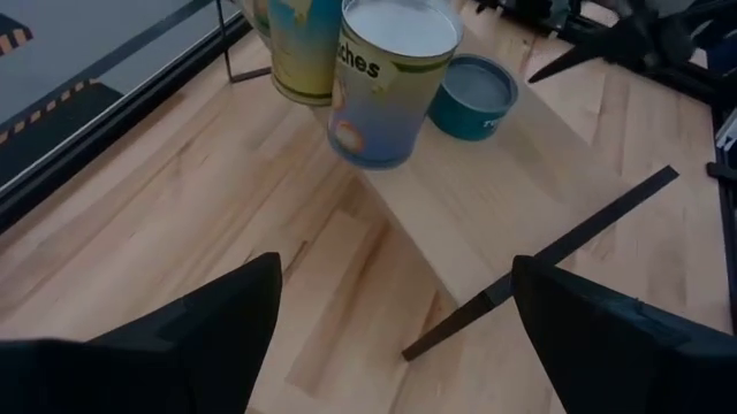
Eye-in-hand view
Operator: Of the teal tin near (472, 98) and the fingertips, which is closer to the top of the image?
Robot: The teal tin near (472, 98).
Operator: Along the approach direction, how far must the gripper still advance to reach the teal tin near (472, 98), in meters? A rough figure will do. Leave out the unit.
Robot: 0.21
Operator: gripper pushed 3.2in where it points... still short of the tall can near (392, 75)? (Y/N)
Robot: Y.
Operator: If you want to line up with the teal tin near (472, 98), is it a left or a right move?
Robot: right
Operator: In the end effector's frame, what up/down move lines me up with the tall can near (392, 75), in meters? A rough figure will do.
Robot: up: 0.06
